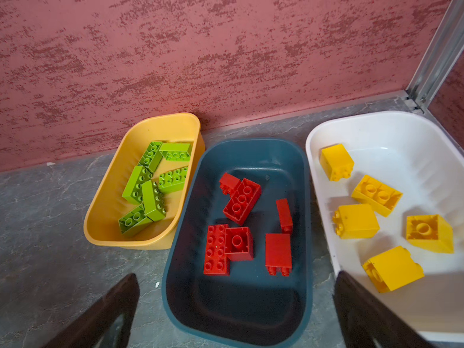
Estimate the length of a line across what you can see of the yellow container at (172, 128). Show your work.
Real span ≈ 24.7 cm
Opposite edges: (122, 247), (169, 115)
Span in the image = √((169 - 122)² + (247 - 115)²) = 140 px
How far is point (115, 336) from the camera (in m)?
0.080
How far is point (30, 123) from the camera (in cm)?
45.5
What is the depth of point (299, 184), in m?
0.305
